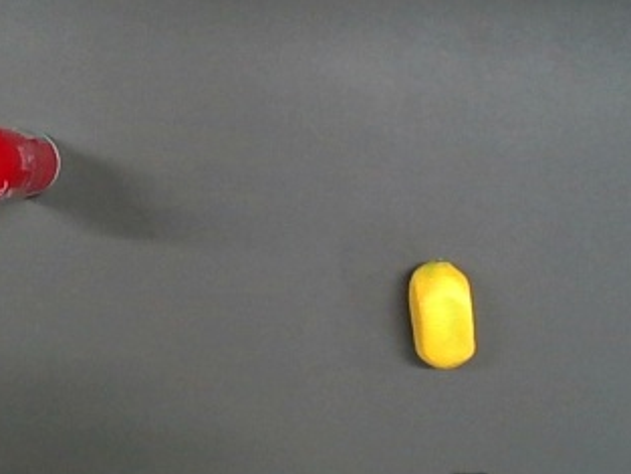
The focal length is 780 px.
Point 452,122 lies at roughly 0.616 meters from the camera.
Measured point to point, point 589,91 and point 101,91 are 0.382 meters apart.
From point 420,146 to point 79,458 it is 0.372 meters.
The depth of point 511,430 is 0.645 meters.
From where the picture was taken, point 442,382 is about 0.637 meters away.
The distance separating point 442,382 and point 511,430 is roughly 0.070 meters.
